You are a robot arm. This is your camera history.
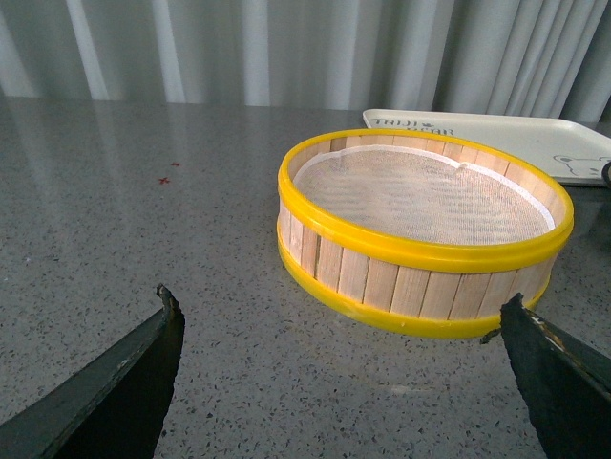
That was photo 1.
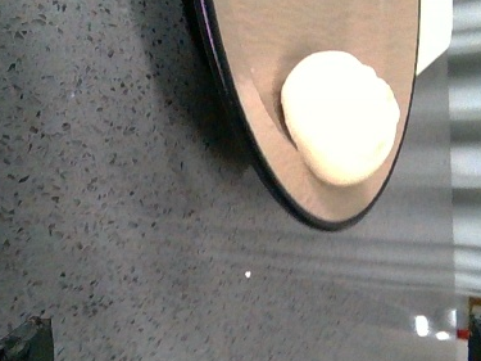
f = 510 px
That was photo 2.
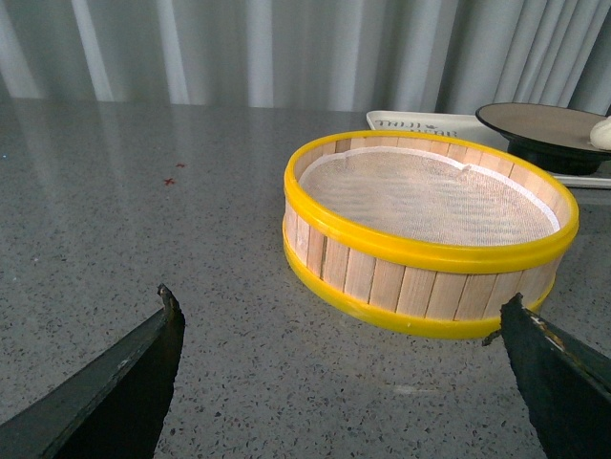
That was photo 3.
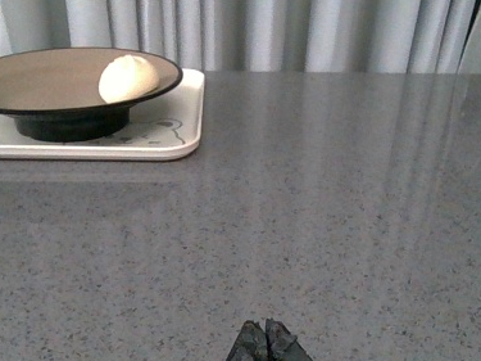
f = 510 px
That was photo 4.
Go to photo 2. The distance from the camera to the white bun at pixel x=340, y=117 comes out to 20 cm.
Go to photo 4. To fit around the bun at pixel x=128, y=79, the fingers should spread 5 cm.
